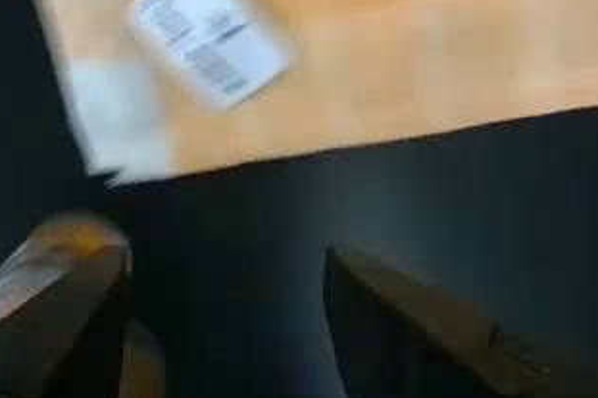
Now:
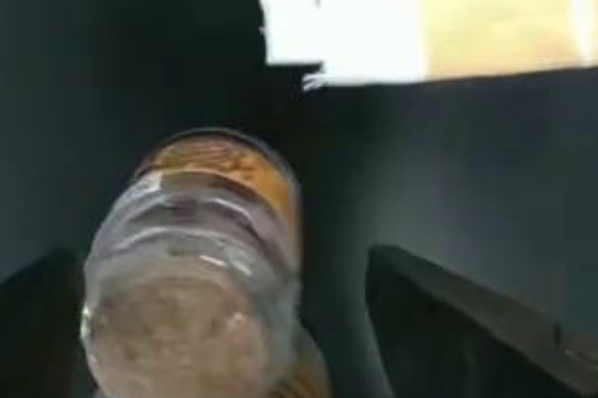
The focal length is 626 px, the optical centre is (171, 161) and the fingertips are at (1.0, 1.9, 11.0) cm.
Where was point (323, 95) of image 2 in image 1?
[126, 187]
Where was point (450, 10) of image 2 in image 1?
[182, 136]
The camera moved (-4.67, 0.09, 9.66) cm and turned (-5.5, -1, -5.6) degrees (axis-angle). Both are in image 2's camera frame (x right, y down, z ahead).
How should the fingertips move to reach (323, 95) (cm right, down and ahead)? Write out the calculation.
Match in image 1: (126, 187)
Lens distortion: small
Corrected for the turn = (126, 187) rotated by (5.5, 1, 5.6) degrees = (138, 123)
Disparity in x = 138 - 323 = -185 px
Pixels from centre = 138 - 171 = -33 px
Depth = (focal length * move right - pixels from centre * move ahead) / disparity = (626 * (-4.67) - (-33) * 9.66) / (-185) = (-2923.42 - (-318.78)) / (-185) = -2604.64 / (-185) = 14.1 cm
Right of the camera = (x - centre x) * depth / focal length = (323 - 171) * 14.1 / 626 = 3.4 cm
Down from the camera = (y - centre y) * depth / focal length = (95 - 161) * 14.1 / 626 = -1.5 cm
Offset = (right, down, depth) - fingertips = (3.4, -1.5, 14.1) - (1.0, 1.9, 11.0) = (2.4, -3.4, 3.1) cm
Between the fingers? no
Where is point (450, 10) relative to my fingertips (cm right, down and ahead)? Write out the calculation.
Match in image 1: (182, 136)
Lens distortion: small
Corrected for the turn = (182, 136) rotated by (5.5, 1, 5.6) degrees = (198, 77)
Disparity in x = 198 - 450 = -252 px
Pixels from centre = 198 - 171 = 27 px
Depth = (focal length * move right - pixels from centre * move ahead) / disparity = (626 * (-4.67) - 27 * 9.66) / (-252) = (-2923.42 - 260.82) / (-252) = -3184.24 / (-252) = 12.6 cm
Right of the camera = (x - centre x) * depth / focal length = (450 - 171) * 12.6 / 626 = 5.6 cm
Down from the camera = (y - centre y) * depth / focal length = (10 - 161) * 12.6 / 626 = -3.0 cm
Offset = (right, down, depth) - fingertips = (5.6, -3.0, 12.6) - (1.0, 1.9, 11.0) = (4.6, -4.9, 1.6) cm
Between the fingers? no
